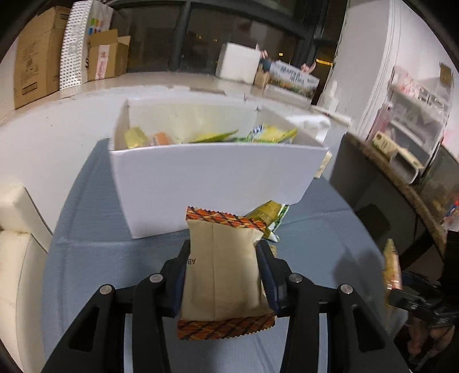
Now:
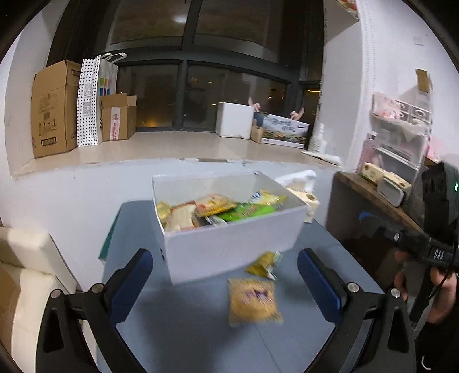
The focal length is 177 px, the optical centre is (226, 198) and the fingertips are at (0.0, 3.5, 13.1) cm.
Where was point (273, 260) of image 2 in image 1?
[278, 214]
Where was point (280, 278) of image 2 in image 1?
[285, 241]
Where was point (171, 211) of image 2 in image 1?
[145, 139]
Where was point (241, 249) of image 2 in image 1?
[232, 188]
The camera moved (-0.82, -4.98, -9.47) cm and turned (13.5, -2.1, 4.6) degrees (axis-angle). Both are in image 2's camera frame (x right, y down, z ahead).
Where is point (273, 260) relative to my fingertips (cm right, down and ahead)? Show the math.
Match in image 1: (278, 214)
Lens distortion: too large to triangulate
Depth by eye ≈ 31.6 cm
Right of the camera ≈ 9.1 cm
Down from the camera ≈ 11.8 cm
From the fingertips = (right, down, depth) − fingertips = (9.1, 11.8, 31.6) − (0.0, 3.5, 13.1) = (9.1, 8.3, 18.5) cm
If I closed now, would that point be between the fingertips? no
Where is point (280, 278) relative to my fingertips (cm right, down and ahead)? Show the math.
Match in image 1: (285, 241)
Lens distortion: too large to triangulate
Depth by eye ≈ 31.2 cm
Right of the camera ≈ 10.8 cm
Down from the camera ≈ 15.8 cm
From the fingertips = (right, down, depth) − fingertips = (10.8, 15.8, 31.2) − (0.0, 3.5, 13.1) = (10.8, 12.3, 18.1) cm
If I closed now, would that point be between the fingertips? no
